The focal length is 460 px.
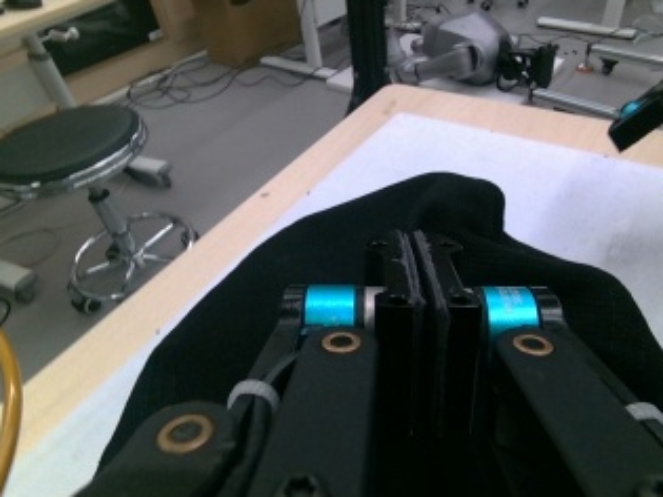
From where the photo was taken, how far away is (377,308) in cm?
8.0

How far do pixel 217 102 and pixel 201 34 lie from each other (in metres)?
0.763

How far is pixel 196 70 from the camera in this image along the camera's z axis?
2.472 meters

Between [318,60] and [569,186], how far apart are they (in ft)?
6.482

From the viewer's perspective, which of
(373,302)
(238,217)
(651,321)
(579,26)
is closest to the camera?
(373,302)

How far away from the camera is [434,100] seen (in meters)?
0.632

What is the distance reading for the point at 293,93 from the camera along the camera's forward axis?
212.0cm

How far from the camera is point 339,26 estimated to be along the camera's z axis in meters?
2.683

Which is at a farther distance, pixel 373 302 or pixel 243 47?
pixel 243 47

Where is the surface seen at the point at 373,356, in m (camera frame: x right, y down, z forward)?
(0.006, 0.016, 0.068)

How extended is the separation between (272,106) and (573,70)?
135.0 centimetres

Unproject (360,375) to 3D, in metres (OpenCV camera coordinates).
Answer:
(0.004, 0.018, 0.063)

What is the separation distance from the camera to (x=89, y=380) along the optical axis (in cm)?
36.4

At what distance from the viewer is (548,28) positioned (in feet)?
7.733

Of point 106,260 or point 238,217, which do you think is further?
point 106,260

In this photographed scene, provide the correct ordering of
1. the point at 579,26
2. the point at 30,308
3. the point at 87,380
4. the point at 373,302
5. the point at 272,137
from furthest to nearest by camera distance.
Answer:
the point at 579,26 → the point at 272,137 → the point at 30,308 → the point at 87,380 → the point at 373,302

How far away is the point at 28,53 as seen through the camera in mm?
1533

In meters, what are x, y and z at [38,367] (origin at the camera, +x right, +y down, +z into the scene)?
(-0.709, 0.290, 1.159)

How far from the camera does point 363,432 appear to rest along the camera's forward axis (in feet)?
0.175

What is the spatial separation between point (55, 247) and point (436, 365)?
1.670 meters

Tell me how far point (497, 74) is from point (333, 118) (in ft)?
2.283

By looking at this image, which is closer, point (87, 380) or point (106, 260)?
point (87, 380)

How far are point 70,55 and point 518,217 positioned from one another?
2.464 metres
